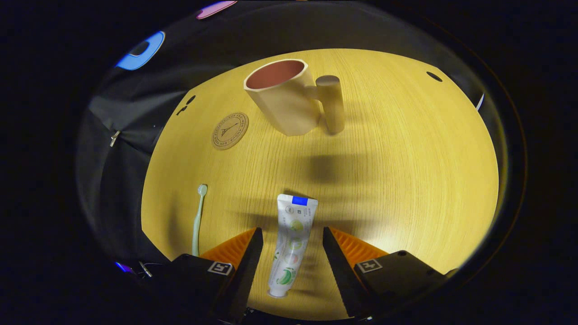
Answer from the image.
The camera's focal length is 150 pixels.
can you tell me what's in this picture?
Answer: a wide-angle view of a gripper with orange and black fingers over a light wooden table, with a white tube, a toothbrush, a round coaster and a beige mug on it.
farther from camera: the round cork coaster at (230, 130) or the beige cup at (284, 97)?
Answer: The round cork coaster.
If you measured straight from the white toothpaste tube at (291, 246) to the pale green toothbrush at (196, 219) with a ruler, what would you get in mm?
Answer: 184mm.
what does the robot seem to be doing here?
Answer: it looks like the gripper is reaching to pick up the tube lying between its fingers.
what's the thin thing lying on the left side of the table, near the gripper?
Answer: it's a pale green toothbrush.
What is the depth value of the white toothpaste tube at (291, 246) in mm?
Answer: 135mm.
